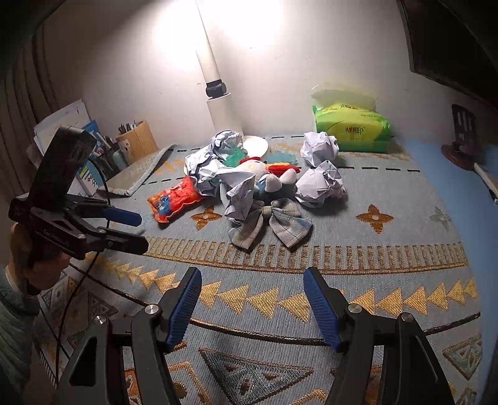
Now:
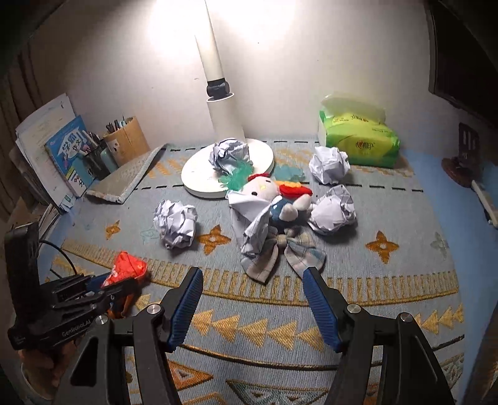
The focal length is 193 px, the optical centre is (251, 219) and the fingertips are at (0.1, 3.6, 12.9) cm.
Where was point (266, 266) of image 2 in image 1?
[250, 234]
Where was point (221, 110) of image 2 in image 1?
[220, 109]
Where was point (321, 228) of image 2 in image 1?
[306, 198]
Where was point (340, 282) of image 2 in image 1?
[328, 250]
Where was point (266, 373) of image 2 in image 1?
[242, 343]
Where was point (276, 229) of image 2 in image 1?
[263, 202]
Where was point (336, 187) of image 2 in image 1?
[322, 163]
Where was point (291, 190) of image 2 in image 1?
[278, 167]
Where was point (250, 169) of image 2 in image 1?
[243, 155]
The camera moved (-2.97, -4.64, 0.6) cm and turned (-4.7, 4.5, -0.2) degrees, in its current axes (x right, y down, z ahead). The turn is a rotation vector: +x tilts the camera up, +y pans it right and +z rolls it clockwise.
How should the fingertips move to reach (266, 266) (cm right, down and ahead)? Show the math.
In image 1: (250, 234)
Lens distortion: small
Corrected for the turn = (250, 234) rotated by (4.7, -4.5, 0.2) degrees = (235, 218)
Disparity in y = 218 - 266 = -48 px
Pixels from centre = 218 - 219 = -1 px
Depth = (focal length * move down - pixels from centre * move ahead) / disparity = (193 * (-4.64) - (-1) * 0.6) / (-48) = (-895.52 - (-0.6)) / (-48) = -894.92 / (-48) = 18.6 cm
Right of the camera = (x - centre x) * depth / focal length = (266 - 251) * 18.6 / 193 = 1.4 cm
Down from the camera = (y - centre y) * depth / focal length = (266 - 219) * 18.6 / 193 = 4.5 cm
Offset = (right, down, depth) - fingertips = (1.4, 4.5, 18.6) - (0.1, 3.6, 12.9) = (1.3, 0.9, 5.7) cm
Is that point where the fingertips would close? no
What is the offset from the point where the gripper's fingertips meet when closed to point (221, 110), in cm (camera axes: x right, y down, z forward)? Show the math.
In image 1: (220, 109)
Lens distortion: too large to triangulate
Depth by eye ≈ 25.6 cm
Right of the camera ≈ -4.5 cm
Down from the camera ≈ -16.6 cm
Offset = (right, down, depth) - fingertips = (-4.5, -16.6, 25.6) - (0.1, 3.6, 12.9) = (-4.6, -20.2, 12.7) cm
Is that point where the fingertips would close? no
